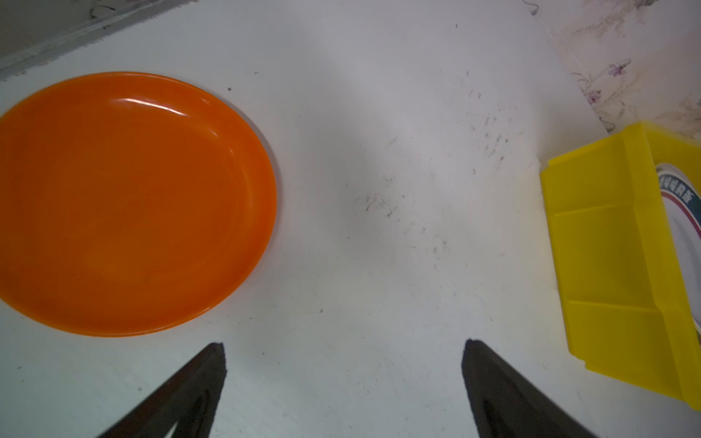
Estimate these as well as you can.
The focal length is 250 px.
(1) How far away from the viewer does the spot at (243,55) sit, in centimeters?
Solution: approximately 20.5cm
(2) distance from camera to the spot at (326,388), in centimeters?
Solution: approximately 17.9cm
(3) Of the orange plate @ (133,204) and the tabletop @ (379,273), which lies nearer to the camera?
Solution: the orange plate
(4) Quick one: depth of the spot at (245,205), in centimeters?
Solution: approximately 17.5cm
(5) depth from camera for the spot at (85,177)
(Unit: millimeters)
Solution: approximately 141mm
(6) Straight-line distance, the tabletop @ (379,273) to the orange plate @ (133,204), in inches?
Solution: approximately 7.0in
